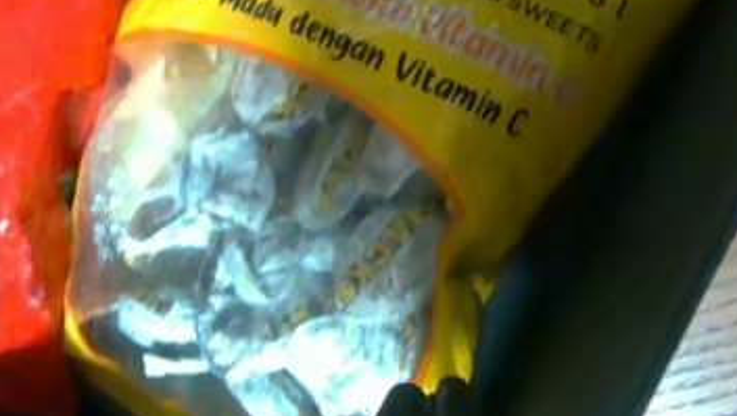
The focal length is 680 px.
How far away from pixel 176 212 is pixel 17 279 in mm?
35

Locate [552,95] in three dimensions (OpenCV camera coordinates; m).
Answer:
(0.029, -0.017, 0.102)

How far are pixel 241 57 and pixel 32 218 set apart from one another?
0.162 ft

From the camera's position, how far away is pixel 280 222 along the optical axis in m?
0.108

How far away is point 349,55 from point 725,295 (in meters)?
0.101

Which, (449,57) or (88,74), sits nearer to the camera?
(449,57)

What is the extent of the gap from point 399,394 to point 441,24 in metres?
0.054

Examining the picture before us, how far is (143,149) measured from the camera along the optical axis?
0.376ft

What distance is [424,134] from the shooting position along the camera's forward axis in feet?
0.331

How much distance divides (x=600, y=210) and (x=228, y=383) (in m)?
0.068

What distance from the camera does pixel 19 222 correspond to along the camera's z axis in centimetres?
12.4

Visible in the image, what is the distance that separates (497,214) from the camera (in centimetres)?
10.3

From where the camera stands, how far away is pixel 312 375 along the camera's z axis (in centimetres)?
10.8

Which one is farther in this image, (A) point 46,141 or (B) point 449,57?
(A) point 46,141

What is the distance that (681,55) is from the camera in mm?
108

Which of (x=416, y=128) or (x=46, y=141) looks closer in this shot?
(x=416, y=128)

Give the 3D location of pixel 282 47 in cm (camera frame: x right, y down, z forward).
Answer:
(-1.3, -2.5, 10.5)

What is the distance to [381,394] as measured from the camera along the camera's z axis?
104mm

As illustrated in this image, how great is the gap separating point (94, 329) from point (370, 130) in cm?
5.9

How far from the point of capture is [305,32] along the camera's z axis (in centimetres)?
10.4

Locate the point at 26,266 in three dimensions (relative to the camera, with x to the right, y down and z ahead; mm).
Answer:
(-60, 10, 125)
